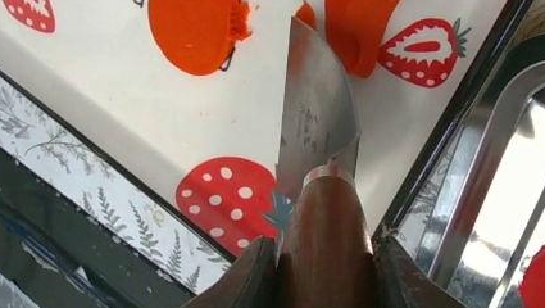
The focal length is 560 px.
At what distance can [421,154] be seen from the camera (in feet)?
0.82

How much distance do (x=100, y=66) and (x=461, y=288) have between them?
256mm

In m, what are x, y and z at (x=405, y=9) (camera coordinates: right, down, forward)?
(0.060, -0.064, 0.244)

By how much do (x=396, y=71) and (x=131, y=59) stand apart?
172 millimetres

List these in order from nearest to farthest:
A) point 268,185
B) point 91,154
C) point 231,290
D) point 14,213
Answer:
point 231,290, point 268,185, point 91,154, point 14,213

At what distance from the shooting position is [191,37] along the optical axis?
1.032 feet

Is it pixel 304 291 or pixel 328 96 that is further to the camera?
pixel 328 96

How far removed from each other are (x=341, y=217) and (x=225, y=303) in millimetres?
53

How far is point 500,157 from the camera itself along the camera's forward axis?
237mm

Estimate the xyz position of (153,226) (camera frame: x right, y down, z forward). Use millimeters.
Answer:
(-79, 50, 383)

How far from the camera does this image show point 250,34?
0.29m

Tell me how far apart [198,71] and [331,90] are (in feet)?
0.35

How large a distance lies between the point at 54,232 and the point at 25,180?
47 millimetres

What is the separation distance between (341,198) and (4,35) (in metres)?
0.35

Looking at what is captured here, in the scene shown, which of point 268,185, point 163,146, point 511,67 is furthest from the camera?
point 163,146

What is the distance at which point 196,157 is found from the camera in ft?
1.11

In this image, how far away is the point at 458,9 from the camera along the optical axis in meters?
0.23

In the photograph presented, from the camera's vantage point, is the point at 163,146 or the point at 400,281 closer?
the point at 400,281

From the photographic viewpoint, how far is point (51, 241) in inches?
17.94

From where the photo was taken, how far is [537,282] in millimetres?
233

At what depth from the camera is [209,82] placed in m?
0.32

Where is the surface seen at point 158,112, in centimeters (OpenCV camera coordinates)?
(-6.8, -2.5, 34.8)

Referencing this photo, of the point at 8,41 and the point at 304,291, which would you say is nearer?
the point at 304,291
